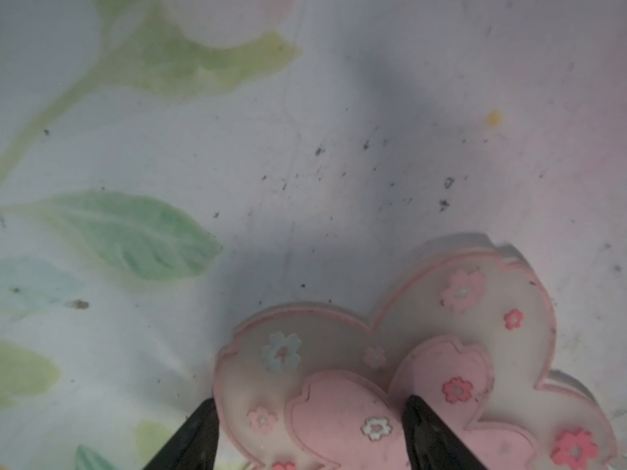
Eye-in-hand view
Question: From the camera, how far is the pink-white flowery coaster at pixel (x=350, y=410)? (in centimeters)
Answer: The depth is 9.3 centimeters.

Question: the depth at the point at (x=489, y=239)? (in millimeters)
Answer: It's about 87 millimeters away.

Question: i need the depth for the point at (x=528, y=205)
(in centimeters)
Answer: About 8.6 centimeters from the camera.

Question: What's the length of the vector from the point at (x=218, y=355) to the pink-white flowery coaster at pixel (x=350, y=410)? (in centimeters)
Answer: About 5.1 centimeters apart.

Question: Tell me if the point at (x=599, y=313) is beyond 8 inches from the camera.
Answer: nope

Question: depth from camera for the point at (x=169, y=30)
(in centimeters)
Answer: It's about 7.3 centimeters away.

